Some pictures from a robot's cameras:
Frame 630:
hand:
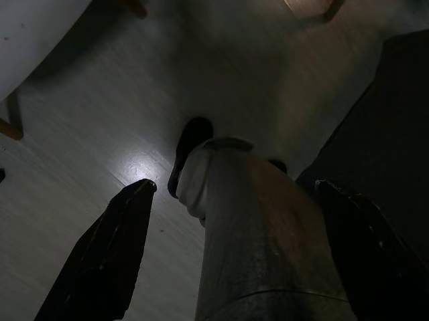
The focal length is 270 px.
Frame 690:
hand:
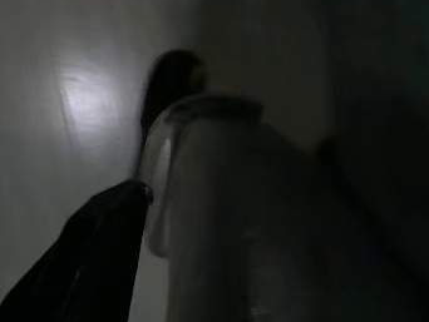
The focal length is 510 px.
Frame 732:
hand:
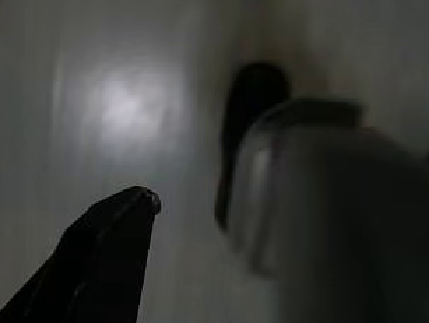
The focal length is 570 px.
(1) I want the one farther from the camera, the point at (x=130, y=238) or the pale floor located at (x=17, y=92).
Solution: pale floor located at (x=17, y=92)
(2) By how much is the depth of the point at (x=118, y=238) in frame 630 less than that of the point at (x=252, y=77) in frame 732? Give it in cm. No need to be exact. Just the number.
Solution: 51
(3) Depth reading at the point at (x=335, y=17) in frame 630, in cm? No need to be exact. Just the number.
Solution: 64
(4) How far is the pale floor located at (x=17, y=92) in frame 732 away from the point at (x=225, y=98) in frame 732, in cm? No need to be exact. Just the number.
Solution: 21
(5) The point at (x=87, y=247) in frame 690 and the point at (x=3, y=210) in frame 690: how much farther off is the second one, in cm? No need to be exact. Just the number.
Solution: 52
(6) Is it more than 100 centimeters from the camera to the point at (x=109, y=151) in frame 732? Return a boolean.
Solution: False
